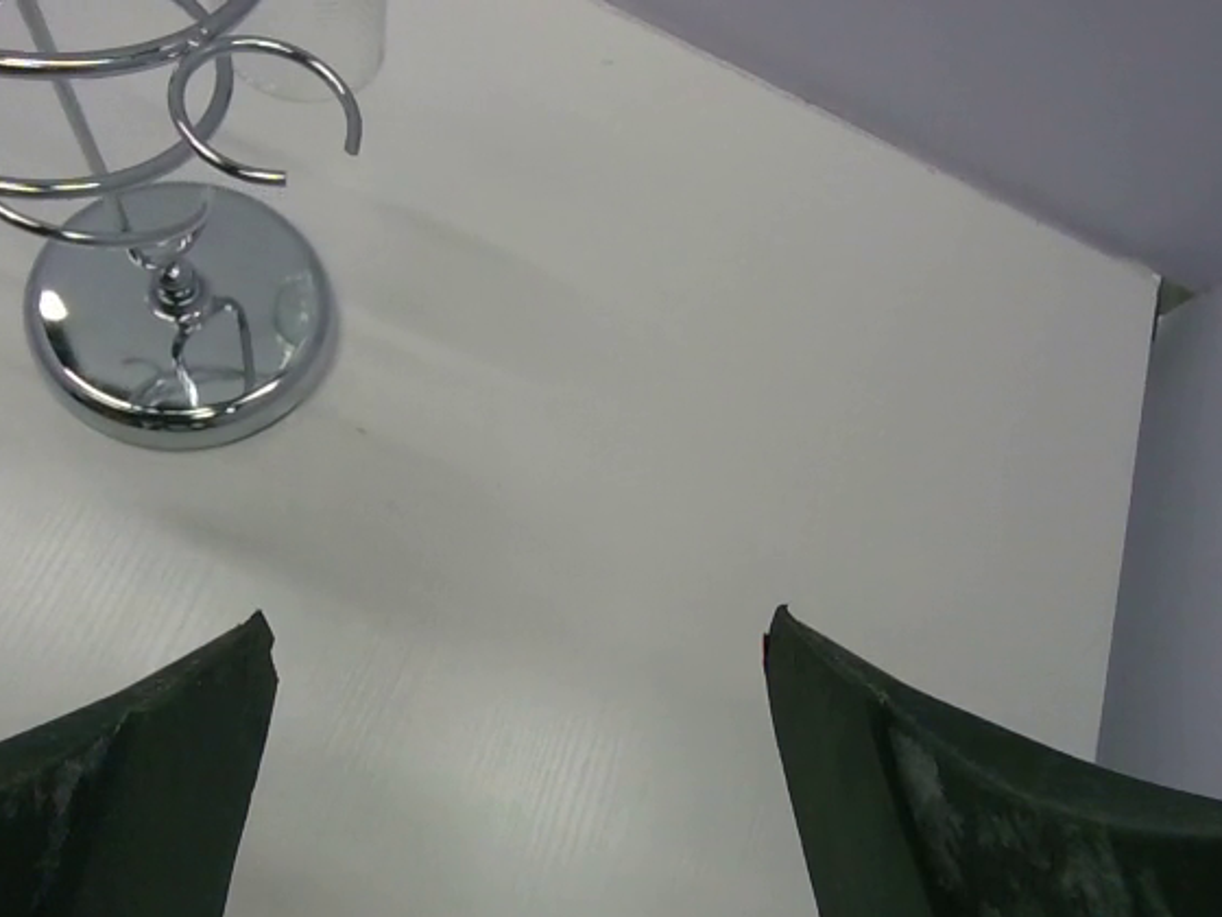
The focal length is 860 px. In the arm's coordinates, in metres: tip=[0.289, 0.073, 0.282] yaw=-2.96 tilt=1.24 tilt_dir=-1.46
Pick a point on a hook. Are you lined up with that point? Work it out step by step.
Hook: pixel (258, 44)
Spot straight below the gripper: (428, 772)
Gap right in the image ≈ -0.065 m
Gap up in the image ≈ 0.163 m
Image right, in the arm's axes = (cos(yaw), sin(yaw)) = (cos(-2.96), sin(-2.96)) = (-0.984, -0.181)
Image up, in the arm's axes = (-sin(yaw), cos(yaw)) = (0.181, -0.984)
Move = gap right * image right + gap up * image up = -0.065 * (-0.984, -0.181) + 0.163 * (0.181, -0.984) = (0.093, -0.149) m
New position = tip + move = (0.289, 0.073) + (0.093, -0.149) = (0.382, -0.076) m
Distance to move = sqrt(0.093^2 + (-0.149)^2) = 0.176 m
Lined up (within 0.02 m)? 0.176 >= 0.02, so no
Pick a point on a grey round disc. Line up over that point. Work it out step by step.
Grey round disc: pixel (99, 332)
Spot straight below the gripper: (428, 772)
Gap right in the image ≈ -0.167 m
Gap up in the image ≈ 0.200 m
Image right, in the arm's axes = (cos(yaw), sin(yaw)) = (cos(-2.96), sin(-2.96)) = (-0.984, -0.181)
Image up, in the arm's axes = (-sin(yaw), cos(yaw)) = (0.181, -0.984)
Move = gap right * image right + gap up * image up = -0.167 * (-0.984, -0.181) + 0.200 * (0.181, -0.984) = (0.201, -0.167) m
New position = tip + move = (0.289, 0.073) + (0.201, -0.167) = (0.490, -0.094) m
Distance to move = sqrt(0.201^2 + (-0.167)^2) = 0.261 m
Already lined up (within 0.02 m)? 0.261 >= 0.02, so no
